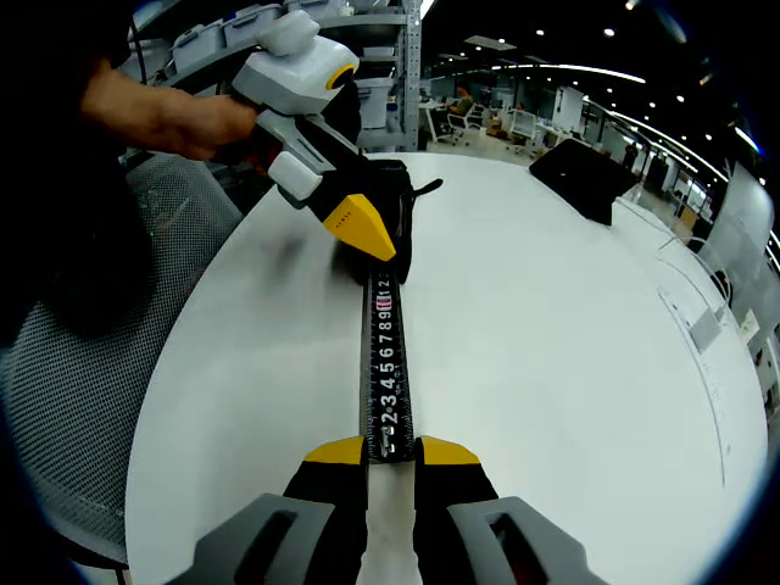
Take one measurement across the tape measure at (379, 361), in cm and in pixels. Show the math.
Real size: about 2.3 cm
Opposite edges: (363, 363), (404, 359)
Size in the image = sqrt((404 - 363)^2 + (363 - 359)^2) = 41 px
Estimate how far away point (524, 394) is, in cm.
14.5
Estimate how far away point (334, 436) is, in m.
0.129
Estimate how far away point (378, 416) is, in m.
0.117
